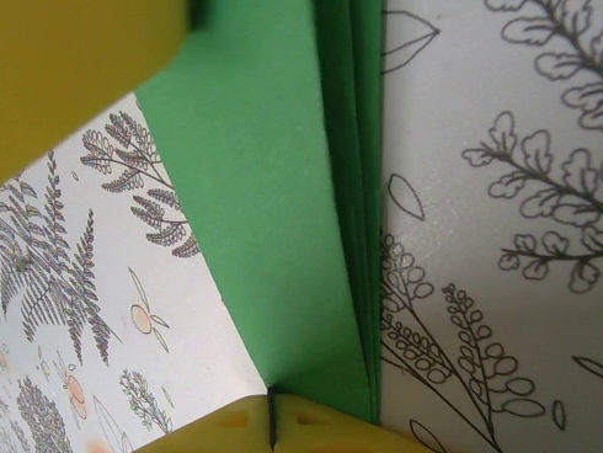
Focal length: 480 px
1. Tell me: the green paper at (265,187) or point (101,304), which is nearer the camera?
Looks like the green paper at (265,187).
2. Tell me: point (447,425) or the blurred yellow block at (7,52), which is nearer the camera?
Looks like the blurred yellow block at (7,52).
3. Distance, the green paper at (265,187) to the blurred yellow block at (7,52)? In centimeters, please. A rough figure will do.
About 4 cm, straight-line.
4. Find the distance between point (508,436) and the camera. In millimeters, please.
That's 65 mm.
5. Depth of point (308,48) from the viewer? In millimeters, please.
Point (308,48) sits about 63 mm away.
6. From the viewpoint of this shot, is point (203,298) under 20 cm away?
Yes
